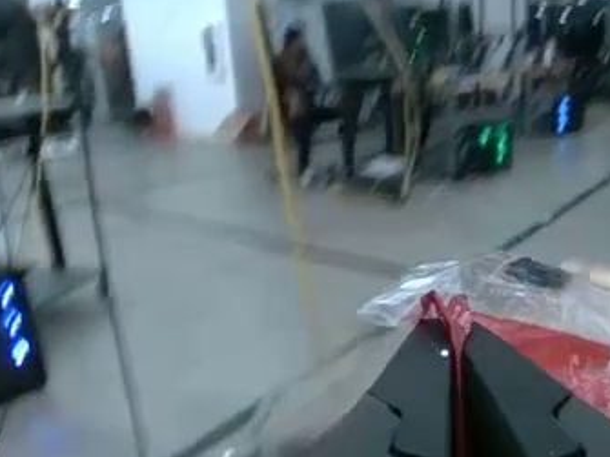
Operator: Which is the far one, point (452, 6) or point (312, 286)?
A. point (452, 6) B. point (312, 286)
Robot: A. point (452, 6)
Operator: Say the depth of point (108, 86).
A. 20.1 feet B. 12.3 feet C. 7.5 feet
Robot: A. 20.1 feet
Operator: Point (108, 86) from point (452, 6), distance?
A. 17.7 feet B. 11.3 feet C. 4.6 feet D. 7.2 feet
Robot: B. 11.3 feet
Operator: From where this photo was taken, how far away is point (272, 328)?
A. 6.0 feet B. 9.0 feet
Robot: B. 9.0 feet
Operator: Depth comparison between point (341, 91) and point (528, 332): which is farther?
A. point (528, 332) B. point (341, 91)
Robot: B. point (341, 91)
Operator: Say the depth of point (19, 359).
A. 14.1 feet B. 7.9 feet
Robot: B. 7.9 feet
